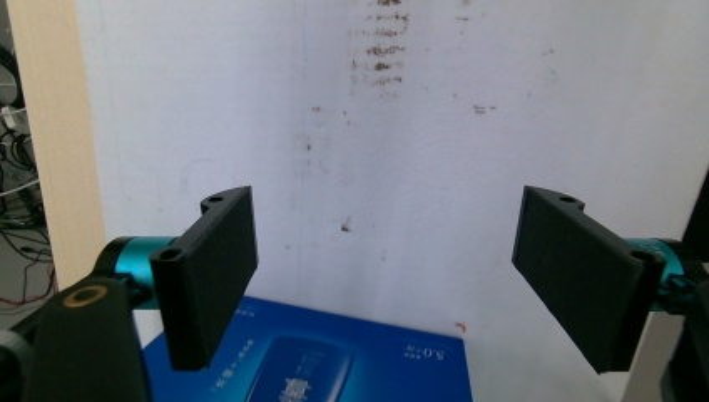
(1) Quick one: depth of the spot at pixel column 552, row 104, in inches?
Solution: 10.4 inches
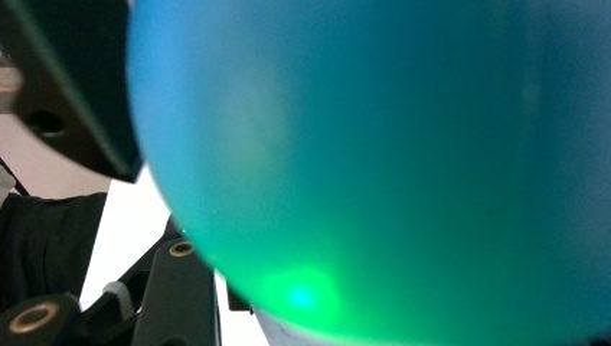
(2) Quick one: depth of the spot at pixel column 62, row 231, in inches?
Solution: 14.2 inches
